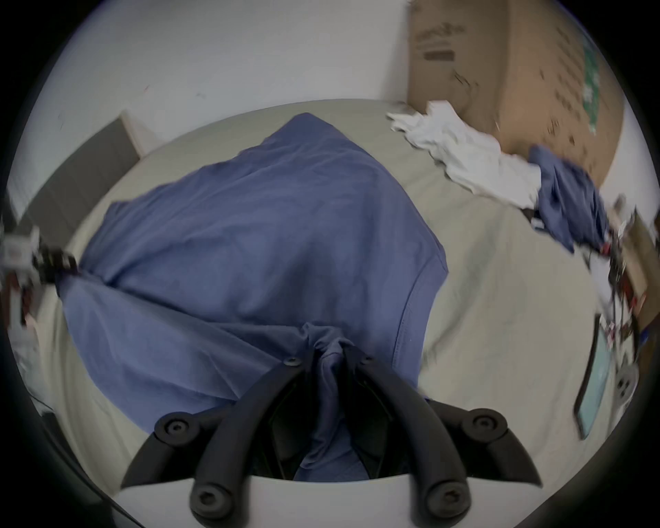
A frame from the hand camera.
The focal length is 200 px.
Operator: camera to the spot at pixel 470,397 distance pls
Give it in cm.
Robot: 8.3 cm.
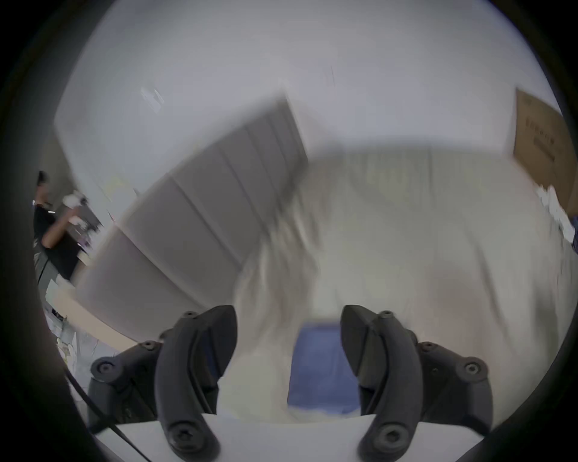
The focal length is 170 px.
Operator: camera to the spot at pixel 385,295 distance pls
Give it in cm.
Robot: 33.4 cm.
